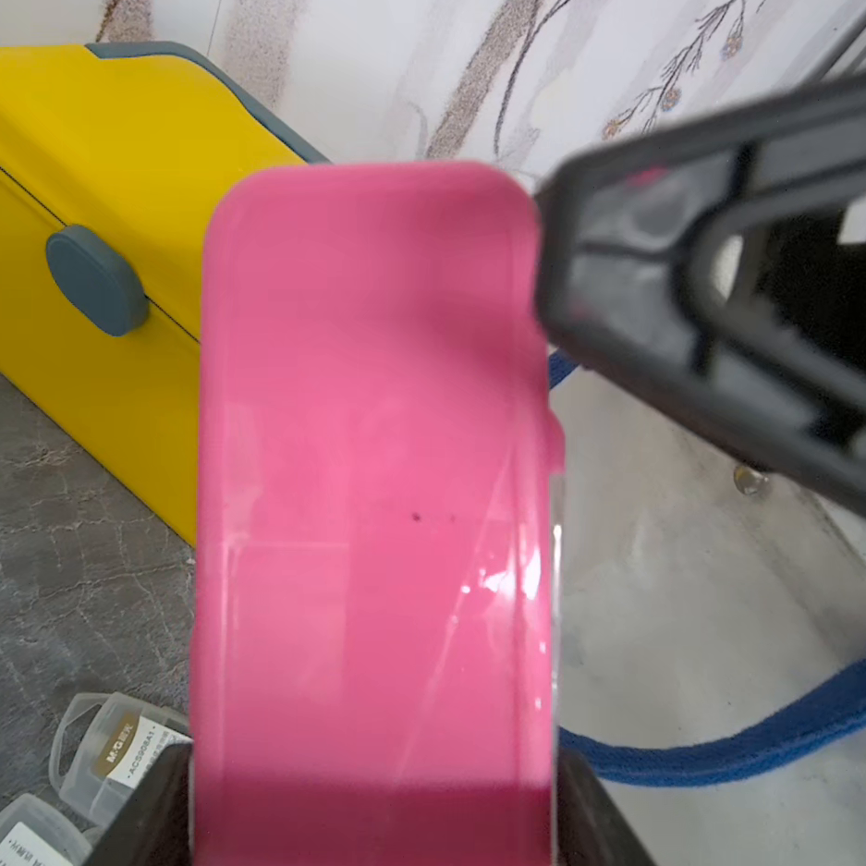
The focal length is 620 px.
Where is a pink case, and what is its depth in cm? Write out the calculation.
Pixel: (372, 651)
Edge pixels: (198, 572), (552, 576)
Span in the image = √((552 − 198)² + (576 − 572)²) = 354 px
Physical span ≈ 4.1 cm
Distance = focal length × physical span ÷ span in the image = 620 × 4.1 ÷ 354 = 7.2 cm
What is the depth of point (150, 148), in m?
0.269
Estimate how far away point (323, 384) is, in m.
0.073
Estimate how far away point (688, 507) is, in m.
0.223
